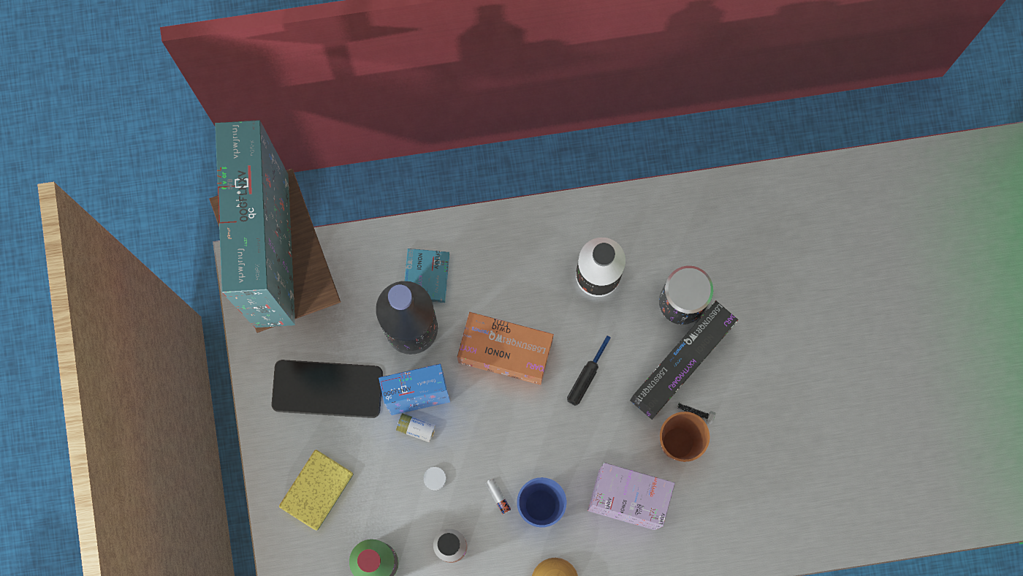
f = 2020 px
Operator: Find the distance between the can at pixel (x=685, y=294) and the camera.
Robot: About 2.7 m
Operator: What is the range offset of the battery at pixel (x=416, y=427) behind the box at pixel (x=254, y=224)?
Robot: About 0.5 m
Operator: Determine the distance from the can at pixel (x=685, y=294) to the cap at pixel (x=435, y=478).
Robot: About 0.4 m
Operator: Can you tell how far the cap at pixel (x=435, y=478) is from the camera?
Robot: About 2.8 m
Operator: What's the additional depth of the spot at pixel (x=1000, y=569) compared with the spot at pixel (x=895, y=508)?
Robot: About 0.7 m
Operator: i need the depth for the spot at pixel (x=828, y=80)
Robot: About 3.6 m
